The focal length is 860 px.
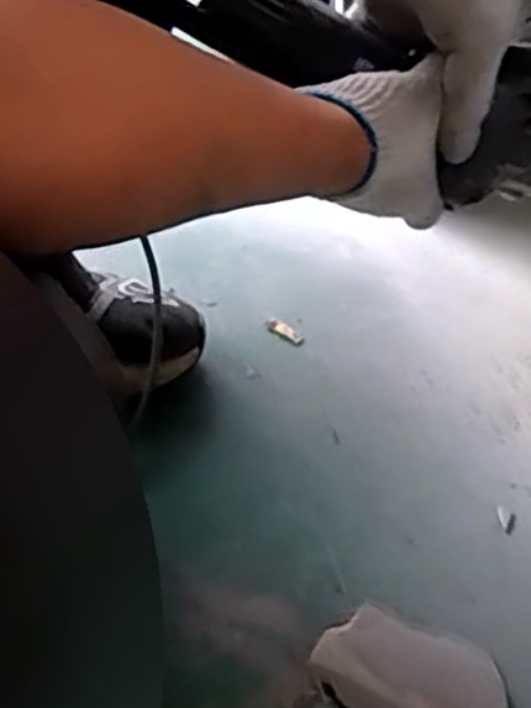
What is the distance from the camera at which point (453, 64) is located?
0.476m

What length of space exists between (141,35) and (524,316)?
1.660 ft

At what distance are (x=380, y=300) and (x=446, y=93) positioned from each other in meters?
0.279

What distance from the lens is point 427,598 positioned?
21.16 inches

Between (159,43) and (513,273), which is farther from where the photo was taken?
(513,273)

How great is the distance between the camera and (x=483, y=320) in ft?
2.403

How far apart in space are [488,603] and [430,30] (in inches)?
13.28

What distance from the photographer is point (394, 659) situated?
499 millimetres

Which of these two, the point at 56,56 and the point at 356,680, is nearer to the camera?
the point at 56,56

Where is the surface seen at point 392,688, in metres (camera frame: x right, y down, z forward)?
(0.065, 0.174, 0.478)

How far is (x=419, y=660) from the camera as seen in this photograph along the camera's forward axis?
0.501 m

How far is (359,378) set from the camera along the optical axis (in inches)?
26.44

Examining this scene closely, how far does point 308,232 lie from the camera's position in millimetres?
807

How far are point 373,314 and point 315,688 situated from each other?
0.333 metres

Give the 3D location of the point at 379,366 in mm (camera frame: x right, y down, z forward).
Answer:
(89, 8, 685)

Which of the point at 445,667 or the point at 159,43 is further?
the point at 445,667

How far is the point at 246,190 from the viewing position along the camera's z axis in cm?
36.9

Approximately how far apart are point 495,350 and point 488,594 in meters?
0.226

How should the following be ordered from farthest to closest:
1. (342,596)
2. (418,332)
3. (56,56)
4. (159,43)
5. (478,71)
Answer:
(418,332) > (342,596) > (478,71) > (159,43) > (56,56)

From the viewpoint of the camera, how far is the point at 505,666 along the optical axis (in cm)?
51.2

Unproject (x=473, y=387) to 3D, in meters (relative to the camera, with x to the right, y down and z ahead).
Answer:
(0.159, 0.023, 0.676)

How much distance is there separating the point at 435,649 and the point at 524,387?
0.243 meters

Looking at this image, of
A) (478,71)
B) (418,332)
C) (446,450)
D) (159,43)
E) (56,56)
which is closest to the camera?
(56,56)
